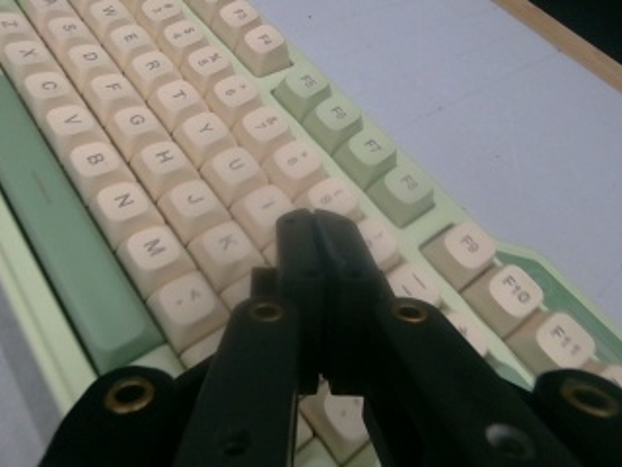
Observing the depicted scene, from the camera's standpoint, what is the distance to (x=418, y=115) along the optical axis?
9.37 inches

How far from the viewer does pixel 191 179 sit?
0.442 ft

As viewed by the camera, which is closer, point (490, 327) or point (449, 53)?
point (490, 327)

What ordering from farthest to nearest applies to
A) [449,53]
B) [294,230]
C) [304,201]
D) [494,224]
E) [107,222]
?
[449,53], [494,224], [304,201], [107,222], [294,230]

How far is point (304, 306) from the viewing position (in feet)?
0.263

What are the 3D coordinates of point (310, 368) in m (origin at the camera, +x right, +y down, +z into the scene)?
(0.000, 0.026, 0.081)

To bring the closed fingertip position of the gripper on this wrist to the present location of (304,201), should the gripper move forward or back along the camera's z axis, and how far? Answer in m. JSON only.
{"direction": "forward", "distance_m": 0.027}

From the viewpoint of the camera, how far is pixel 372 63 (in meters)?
0.255

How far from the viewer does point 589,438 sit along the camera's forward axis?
55mm

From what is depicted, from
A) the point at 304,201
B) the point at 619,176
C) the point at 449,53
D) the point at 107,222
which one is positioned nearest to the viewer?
the point at 107,222

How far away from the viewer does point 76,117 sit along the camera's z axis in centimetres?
13.6

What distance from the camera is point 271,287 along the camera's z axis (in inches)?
3.40

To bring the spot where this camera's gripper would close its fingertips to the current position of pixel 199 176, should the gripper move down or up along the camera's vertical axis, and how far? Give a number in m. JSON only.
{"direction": "up", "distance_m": 0.026}

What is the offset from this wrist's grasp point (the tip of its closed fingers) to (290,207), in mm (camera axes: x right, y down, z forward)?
(-6, -15, 25)

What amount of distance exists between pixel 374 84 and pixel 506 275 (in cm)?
14.6

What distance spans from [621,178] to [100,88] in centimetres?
27.6

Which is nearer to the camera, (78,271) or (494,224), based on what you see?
(78,271)

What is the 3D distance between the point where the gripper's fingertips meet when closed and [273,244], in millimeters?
22

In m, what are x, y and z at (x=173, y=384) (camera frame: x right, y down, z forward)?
(-0.020, 0.022, 0.060)

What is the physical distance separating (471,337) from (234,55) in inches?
5.58

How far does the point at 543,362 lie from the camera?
0.128m

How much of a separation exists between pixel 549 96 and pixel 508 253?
0.185 metres

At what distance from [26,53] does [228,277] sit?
0.374ft

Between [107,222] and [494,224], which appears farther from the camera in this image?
[494,224]

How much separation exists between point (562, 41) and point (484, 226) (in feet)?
0.836

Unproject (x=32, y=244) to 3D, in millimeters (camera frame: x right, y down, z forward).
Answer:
(-82, 3, 118)

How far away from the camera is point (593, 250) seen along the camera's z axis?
216 millimetres
